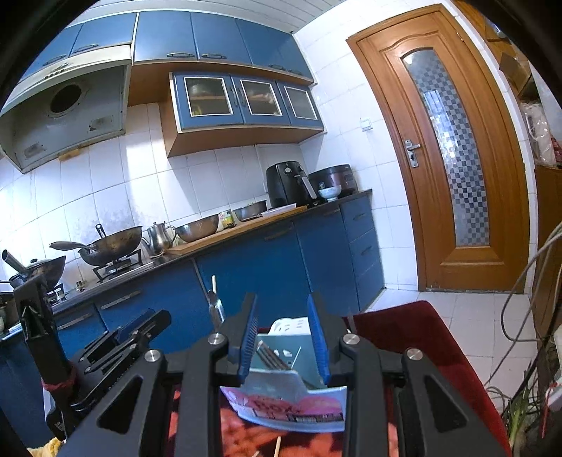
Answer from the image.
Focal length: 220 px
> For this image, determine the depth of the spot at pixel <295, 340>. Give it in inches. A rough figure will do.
10 inches.
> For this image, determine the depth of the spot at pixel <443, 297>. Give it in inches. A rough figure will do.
45 inches.
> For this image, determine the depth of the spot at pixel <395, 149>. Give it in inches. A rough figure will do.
46 inches.
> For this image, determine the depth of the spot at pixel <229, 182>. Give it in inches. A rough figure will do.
53 inches.
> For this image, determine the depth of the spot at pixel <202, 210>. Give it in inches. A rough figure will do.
48 inches.
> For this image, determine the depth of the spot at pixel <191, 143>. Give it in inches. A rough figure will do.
40 inches.
